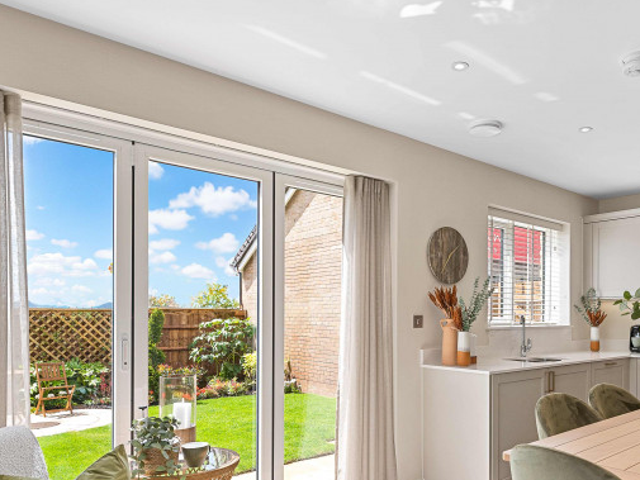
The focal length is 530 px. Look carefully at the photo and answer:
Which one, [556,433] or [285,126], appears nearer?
[556,433]

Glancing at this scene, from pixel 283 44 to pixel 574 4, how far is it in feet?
4.23

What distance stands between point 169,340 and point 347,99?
1665 millimetres

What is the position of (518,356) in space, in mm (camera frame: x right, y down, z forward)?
(1727, 1008, 4302)

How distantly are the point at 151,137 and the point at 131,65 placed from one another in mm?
348

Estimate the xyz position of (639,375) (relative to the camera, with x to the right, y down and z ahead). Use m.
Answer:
(2.88, 1.21, 4.25)

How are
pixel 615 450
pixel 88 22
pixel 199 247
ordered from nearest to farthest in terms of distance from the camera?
pixel 615 450, pixel 88 22, pixel 199 247

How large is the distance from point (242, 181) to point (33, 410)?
1.58m

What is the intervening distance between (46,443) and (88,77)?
167 centimetres

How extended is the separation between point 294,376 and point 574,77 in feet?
7.80

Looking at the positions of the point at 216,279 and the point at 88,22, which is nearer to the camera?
the point at 88,22

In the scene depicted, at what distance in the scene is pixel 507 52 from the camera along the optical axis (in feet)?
8.31

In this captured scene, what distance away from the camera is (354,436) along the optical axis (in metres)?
3.37

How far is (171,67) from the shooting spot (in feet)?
9.79

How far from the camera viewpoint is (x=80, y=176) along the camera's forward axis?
288 centimetres

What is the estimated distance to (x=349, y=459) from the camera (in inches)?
132

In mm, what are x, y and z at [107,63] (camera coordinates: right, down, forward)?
(-912, -765, 2813)

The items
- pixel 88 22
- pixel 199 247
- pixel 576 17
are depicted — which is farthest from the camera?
pixel 199 247

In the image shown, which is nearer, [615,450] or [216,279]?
[615,450]

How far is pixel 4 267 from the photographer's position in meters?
2.47

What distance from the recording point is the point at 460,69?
2.73m

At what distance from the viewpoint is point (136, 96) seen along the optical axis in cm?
287

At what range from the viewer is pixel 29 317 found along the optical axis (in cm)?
266
